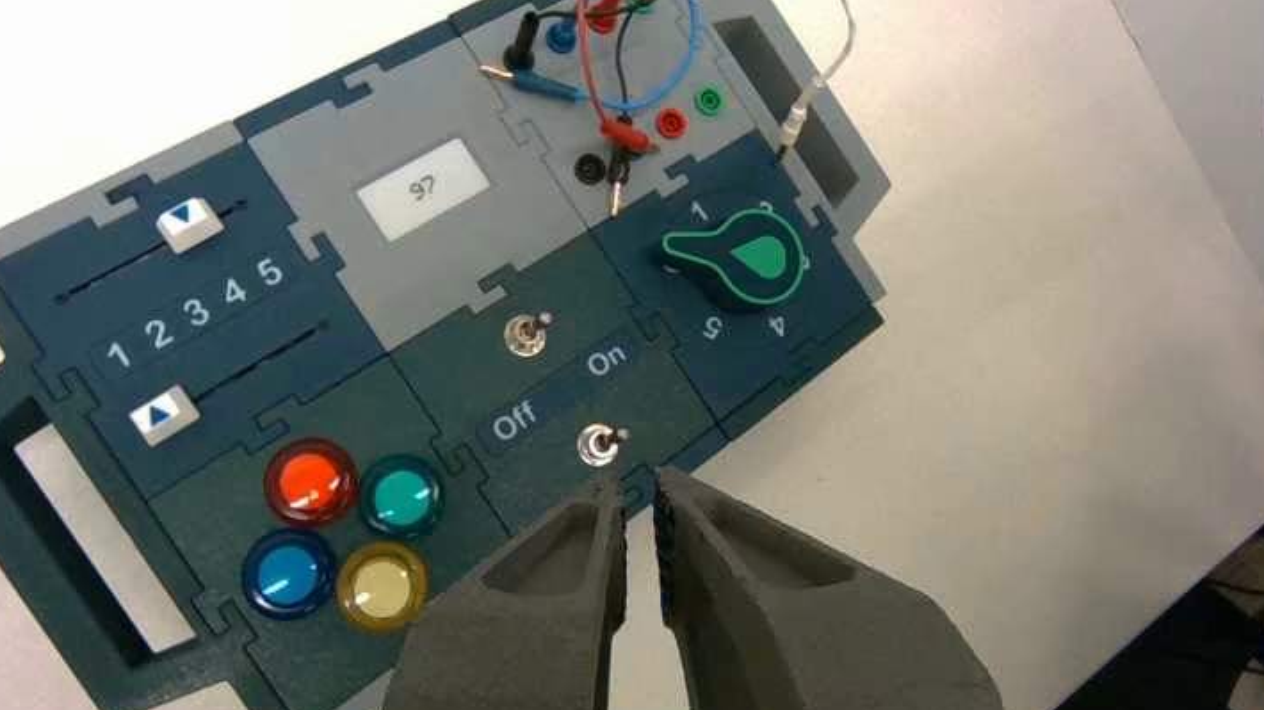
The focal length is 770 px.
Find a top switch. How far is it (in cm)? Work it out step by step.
Position in the image: (187, 223)
Opposite edges: (164, 237), (214, 210)
Size in the image = √((214 - 164)² + (237 - 210)²) = 57 px
Physical size ≈ 2.0 cm
Distance = focal length · physical size / size in the image = 770 · 2.0 / 57 = 27.0 cm
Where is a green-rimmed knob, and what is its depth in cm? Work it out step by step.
Position in the image: (743, 257)
Opposite edges: (694, 277), (802, 245)
Size in the image = √((802 - 694)² + (277 - 245)²) = 113 px
Physical size ≈ 5.0 cm
Distance = focal length · physical size / size in the image = 770 · 5.0 / 113 = 34.1 cm
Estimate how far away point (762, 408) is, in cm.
34.4
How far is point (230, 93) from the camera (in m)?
0.347
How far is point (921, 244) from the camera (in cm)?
47.4
